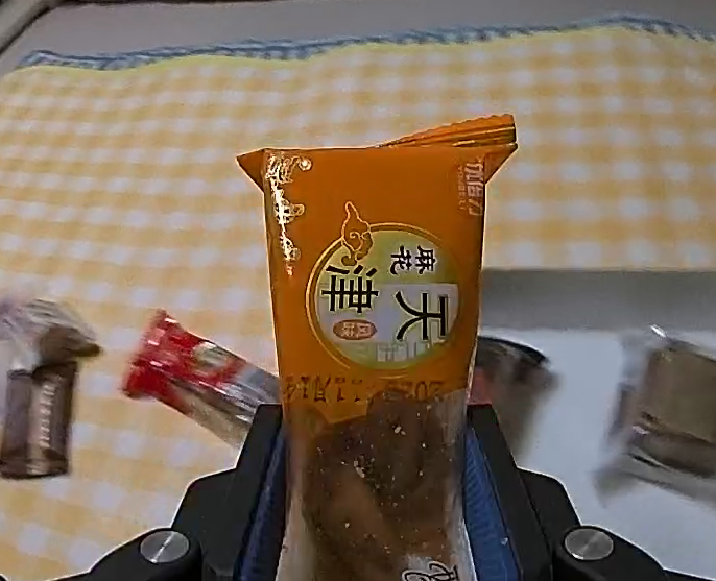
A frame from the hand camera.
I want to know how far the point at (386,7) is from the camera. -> Approx. 69.3 centimeters
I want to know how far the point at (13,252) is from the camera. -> Approx. 49.9 centimeters
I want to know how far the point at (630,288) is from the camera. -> Approx. 33.7 centimeters
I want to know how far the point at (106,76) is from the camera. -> Approx. 65.3 centimeters
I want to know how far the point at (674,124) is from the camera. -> Approx. 45.3 centimeters
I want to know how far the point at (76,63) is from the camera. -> Approx. 69.3 centimeters
